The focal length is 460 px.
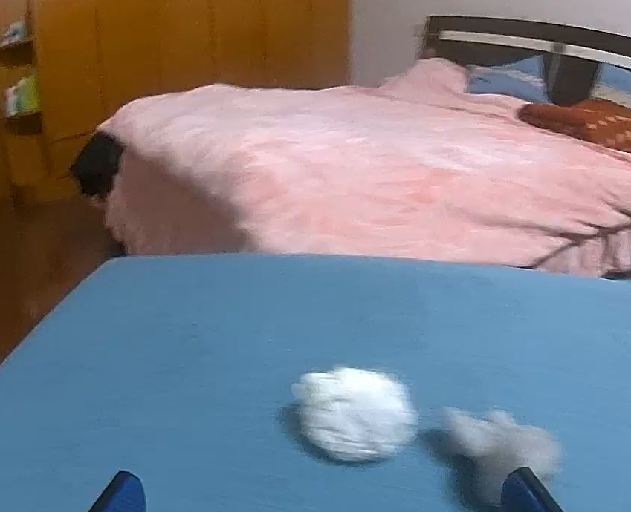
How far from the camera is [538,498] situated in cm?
8.2

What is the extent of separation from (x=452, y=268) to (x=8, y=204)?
320.1 cm

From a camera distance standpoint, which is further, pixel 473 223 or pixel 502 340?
pixel 473 223

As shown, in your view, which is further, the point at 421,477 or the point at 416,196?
the point at 416,196

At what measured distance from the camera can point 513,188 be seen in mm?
732

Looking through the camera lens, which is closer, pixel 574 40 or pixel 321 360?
pixel 321 360

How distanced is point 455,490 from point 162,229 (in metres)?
0.97

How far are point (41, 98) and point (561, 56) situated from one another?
9.613 feet

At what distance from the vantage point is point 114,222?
5.119 ft

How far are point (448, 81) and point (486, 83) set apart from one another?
0.737ft

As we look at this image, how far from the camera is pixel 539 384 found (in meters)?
0.28

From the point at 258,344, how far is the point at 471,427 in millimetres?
172

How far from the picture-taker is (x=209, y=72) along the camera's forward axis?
2.91m

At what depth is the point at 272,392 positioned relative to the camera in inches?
11.08

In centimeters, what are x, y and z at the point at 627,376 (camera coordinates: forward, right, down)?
(28.5, 24.4, 8.2)

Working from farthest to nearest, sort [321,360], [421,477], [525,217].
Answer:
[525,217] > [321,360] > [421,477]

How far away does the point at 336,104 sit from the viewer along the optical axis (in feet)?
5.08

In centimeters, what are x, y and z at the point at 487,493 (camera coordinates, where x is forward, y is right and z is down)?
(18.8, 8.5, 11.2)

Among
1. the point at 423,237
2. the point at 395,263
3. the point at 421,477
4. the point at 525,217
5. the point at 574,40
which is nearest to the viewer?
the point at 421,477

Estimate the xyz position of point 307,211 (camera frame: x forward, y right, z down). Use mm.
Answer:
(562, -10, -55)

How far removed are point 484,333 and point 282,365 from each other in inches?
6.36

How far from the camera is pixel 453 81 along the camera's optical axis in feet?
7.32

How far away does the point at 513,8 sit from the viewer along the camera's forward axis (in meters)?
2.18
